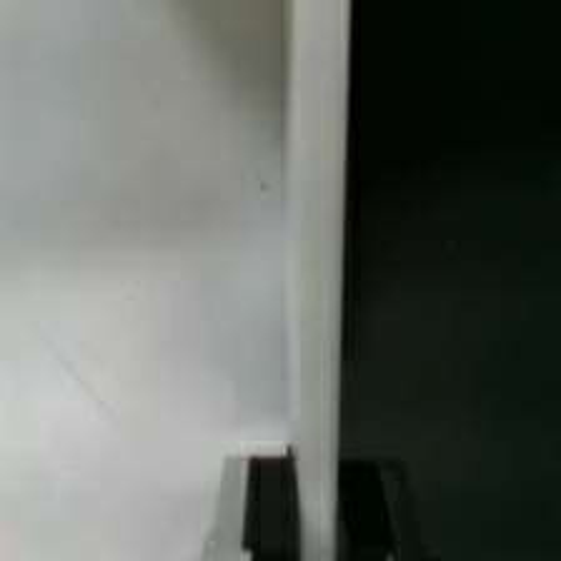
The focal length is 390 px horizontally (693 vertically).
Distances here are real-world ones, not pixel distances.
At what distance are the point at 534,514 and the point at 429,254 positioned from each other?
6.1 centimetres

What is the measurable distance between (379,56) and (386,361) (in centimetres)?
4.2

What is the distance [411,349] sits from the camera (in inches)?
3.96

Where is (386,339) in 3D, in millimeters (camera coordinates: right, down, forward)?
(26, 9, 99)

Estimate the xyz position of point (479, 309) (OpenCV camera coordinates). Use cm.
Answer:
(4.9, 0.5, 10.0)

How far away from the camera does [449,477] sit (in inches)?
4.34

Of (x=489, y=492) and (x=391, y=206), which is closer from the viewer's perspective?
(x=391, y=206)

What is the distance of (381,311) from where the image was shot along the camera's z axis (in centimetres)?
9.7

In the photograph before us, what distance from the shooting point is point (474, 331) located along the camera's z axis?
3.97 inches

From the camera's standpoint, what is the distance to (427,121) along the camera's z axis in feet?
0.289

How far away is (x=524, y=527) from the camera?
0.117 m

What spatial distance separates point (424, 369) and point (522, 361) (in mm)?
26

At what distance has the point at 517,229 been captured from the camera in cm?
9.6

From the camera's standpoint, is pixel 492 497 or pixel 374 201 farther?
pixel 492 497

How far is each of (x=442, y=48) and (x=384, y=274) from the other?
3.1cm

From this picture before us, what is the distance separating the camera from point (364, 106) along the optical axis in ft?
0.283

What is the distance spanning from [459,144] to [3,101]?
10.3cm

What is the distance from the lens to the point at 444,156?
9.0 centimetres

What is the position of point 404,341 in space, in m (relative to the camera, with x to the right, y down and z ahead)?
(0.030, 0.009, 0.100)

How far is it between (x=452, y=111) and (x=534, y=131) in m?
0.020
